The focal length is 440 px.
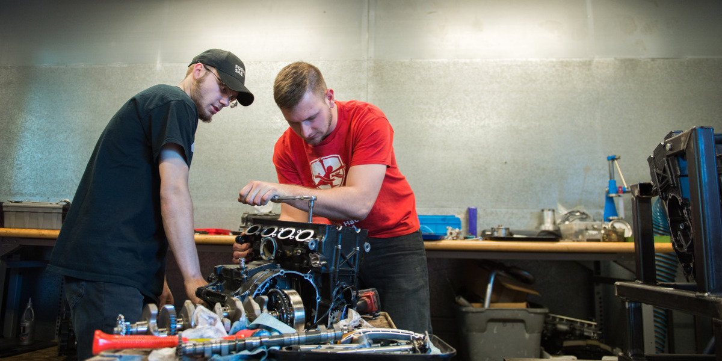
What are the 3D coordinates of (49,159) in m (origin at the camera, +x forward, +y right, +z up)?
(3.69, -2.61, 0.18)

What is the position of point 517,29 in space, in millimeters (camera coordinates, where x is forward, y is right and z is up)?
(3582, 1274, 1225)

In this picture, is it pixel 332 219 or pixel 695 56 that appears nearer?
pixel 332 219

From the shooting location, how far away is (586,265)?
11.0ft

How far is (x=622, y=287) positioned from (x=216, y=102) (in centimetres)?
165

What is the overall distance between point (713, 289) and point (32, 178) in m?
4.46

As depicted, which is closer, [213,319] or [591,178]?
[213,319]

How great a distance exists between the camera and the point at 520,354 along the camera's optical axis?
2846 mm

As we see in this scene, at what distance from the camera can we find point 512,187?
3.46 m

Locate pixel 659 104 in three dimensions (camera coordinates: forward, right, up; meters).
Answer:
(3.46, 2.35, 0.59)

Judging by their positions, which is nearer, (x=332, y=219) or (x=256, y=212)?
(x=332, y=219)

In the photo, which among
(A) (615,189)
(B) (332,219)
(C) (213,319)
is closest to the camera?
(C) (213,319)

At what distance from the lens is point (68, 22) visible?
384cm

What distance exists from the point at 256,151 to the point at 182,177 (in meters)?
2.22

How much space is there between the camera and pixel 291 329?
3.01 ft

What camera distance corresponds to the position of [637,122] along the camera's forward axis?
11.3 feet

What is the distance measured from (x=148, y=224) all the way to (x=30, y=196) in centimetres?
304

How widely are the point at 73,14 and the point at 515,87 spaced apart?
3.83 metres

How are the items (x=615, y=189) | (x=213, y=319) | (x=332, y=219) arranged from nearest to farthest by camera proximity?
(x=213, y=319), (x=332, y=219), (x=615, y=189)

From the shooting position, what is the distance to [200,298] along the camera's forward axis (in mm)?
1192

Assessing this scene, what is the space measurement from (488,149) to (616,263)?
4.30 feet

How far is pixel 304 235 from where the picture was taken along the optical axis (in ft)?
3.90

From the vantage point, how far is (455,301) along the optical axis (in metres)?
3.19
